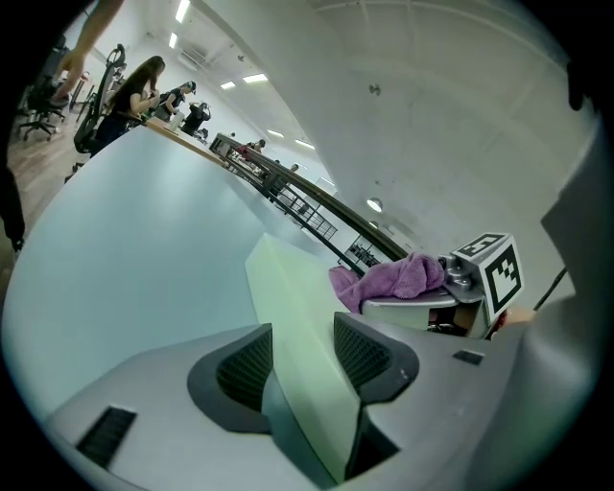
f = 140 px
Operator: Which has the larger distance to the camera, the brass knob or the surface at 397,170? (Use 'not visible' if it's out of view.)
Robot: not visible
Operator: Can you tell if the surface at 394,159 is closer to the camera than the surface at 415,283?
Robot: No.
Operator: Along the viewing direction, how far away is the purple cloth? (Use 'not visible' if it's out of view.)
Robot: 161 millimeters.
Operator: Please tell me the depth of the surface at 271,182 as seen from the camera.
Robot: 1069 millimeters.
